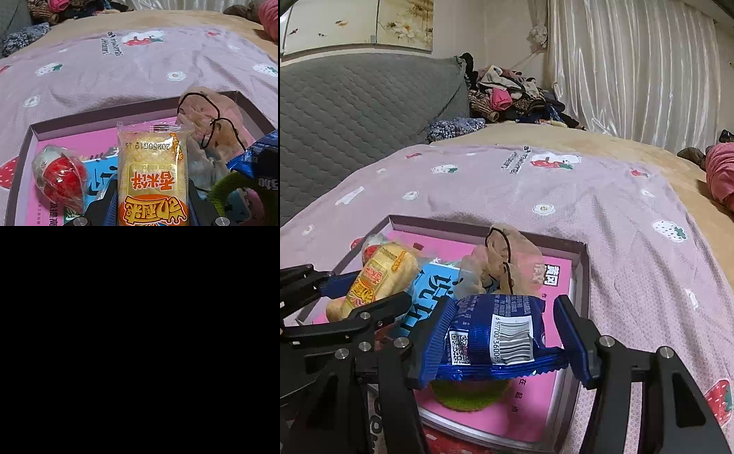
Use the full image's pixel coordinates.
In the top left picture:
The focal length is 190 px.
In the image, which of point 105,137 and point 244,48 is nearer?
point 105,137

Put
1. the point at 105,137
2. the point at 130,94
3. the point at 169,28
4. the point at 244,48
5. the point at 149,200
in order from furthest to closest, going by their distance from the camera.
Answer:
the point at 169,28
the point at 244,48
the point at 130,94
the point at 105,137
the point at 149,200

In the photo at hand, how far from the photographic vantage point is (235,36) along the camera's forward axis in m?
0.60

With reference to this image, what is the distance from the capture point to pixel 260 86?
0.32 m

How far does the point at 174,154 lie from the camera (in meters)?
0.11

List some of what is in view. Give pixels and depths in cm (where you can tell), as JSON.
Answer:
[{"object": "red-and-white wrapped sweet", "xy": [61, 177], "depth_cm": 14.9}, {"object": "pink strawberry-print blanket", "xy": [125, 68], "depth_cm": 38.6}, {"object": "crumpled clear bag", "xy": [212, 121]}, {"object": "shallow pink-lined box", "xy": [63, 126], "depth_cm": 24.5}, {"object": "green fuzzy ring", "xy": [246, 190]}, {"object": "yellow rice-cracker packet", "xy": [153, 187], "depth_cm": 9.5}]

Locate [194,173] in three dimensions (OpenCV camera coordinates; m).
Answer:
(0.054, 0.058, 0.175)

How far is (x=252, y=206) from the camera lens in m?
0.15

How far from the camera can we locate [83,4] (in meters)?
1.41

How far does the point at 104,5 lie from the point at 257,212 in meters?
1.82

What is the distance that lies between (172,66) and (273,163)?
0.31 meters

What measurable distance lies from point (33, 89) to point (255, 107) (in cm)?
40.4

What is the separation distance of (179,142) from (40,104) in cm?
28.4

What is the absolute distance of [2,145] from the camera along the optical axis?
242mm

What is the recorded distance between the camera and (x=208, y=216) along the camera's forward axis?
7.7 cm

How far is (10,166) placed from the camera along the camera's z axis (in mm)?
212

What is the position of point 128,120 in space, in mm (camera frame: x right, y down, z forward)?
(-14, 9, 256)

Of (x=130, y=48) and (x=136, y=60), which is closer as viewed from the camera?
(x=136, y=60)
